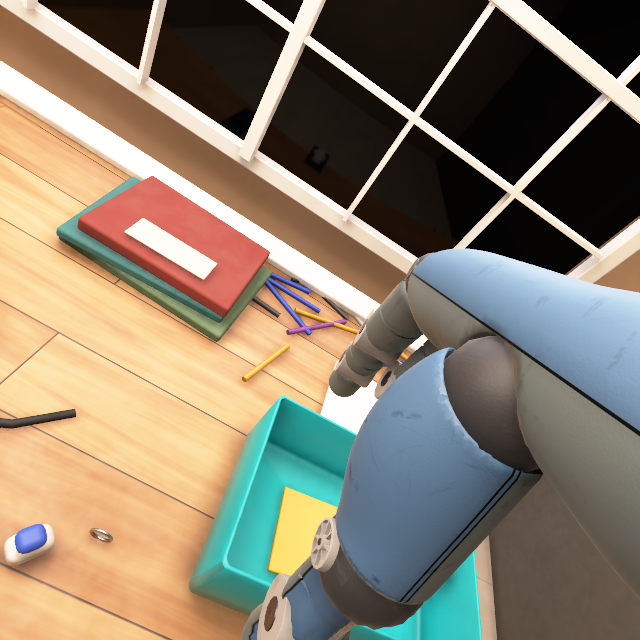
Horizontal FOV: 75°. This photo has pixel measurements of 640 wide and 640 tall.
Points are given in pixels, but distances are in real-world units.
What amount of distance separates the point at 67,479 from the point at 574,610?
1566mm

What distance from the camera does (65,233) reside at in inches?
28.11

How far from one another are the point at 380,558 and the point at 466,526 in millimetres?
28

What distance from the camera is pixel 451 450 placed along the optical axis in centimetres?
10.8

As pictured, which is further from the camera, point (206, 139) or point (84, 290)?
point (206, 139)

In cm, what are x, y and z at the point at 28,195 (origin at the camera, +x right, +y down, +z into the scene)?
(-54.5, -23.3, 77.5)

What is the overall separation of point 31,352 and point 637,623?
163.7 cm

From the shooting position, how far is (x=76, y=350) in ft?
2.089

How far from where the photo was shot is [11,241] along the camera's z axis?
69.7cm

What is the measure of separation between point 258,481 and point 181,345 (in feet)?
0.892

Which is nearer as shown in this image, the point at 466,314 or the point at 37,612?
the point at 466,314

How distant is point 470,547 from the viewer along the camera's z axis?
0.118 metres

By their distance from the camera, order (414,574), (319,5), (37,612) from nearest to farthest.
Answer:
1. (414,574)
2. (37,612)
3. (319,5)

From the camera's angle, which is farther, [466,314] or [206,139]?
[206,139]

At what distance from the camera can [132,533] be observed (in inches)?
20.69

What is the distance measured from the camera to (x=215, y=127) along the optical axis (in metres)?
1.125

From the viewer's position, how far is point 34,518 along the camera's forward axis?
1.596ft

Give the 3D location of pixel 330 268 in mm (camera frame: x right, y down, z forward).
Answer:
(38, -189, 1519)

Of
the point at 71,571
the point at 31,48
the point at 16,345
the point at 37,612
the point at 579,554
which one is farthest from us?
the point at 579,554

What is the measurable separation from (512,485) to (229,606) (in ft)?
1.783

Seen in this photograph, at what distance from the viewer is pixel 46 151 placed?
2.854 feet

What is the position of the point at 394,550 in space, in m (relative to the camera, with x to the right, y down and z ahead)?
(0.021, 0.066, 0.120)

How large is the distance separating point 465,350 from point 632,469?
0.172 feet
